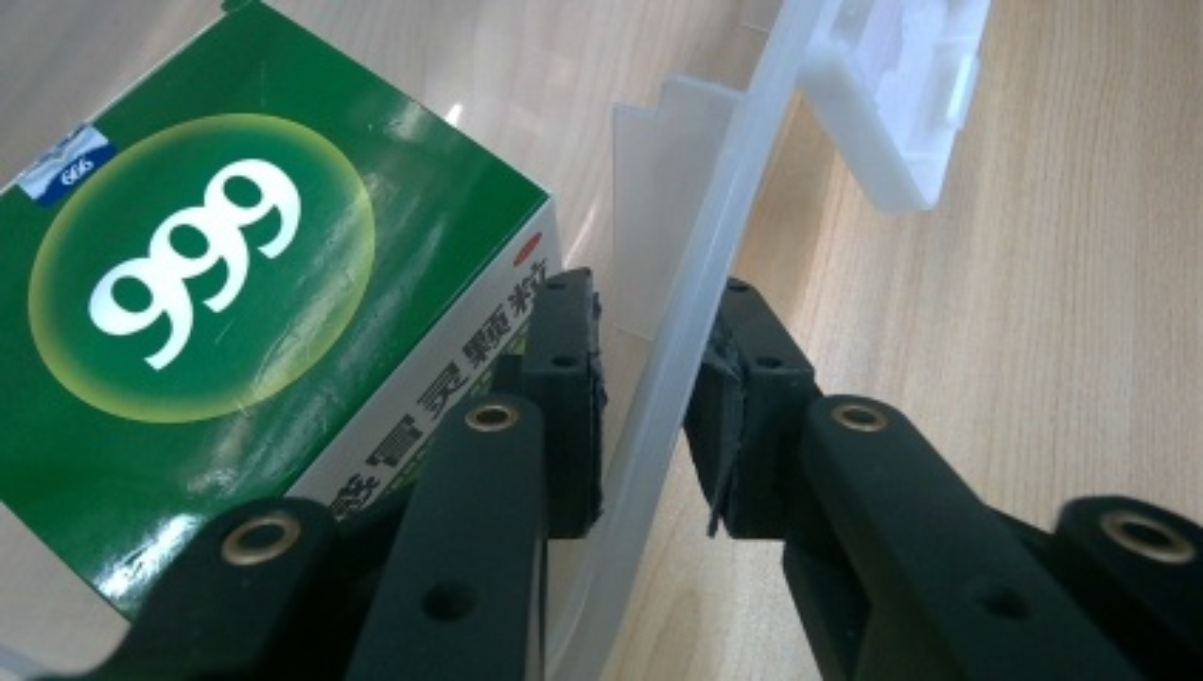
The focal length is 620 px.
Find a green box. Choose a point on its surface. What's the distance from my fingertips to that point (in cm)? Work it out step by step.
Where the fingertips would meet: at (657, 351), depth ≈ 11.2 cm
Green box: at (276, 251), depth ≈ 9.9 cm
Ahead = object depth − fingertip depth = 9.9 − 11.2 = -1.3 cm
Right of the fingertips ≈ -6.2 cm
Down from the fingertips ≈ -1.6 cm
Total distance = √(ahead² + right² + down²) = √((-1.3)² + (-6.2)² + (-1.6)²) = 6.5 cm
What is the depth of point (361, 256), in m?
0.10
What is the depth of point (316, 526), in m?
0.06
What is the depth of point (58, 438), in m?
0.09
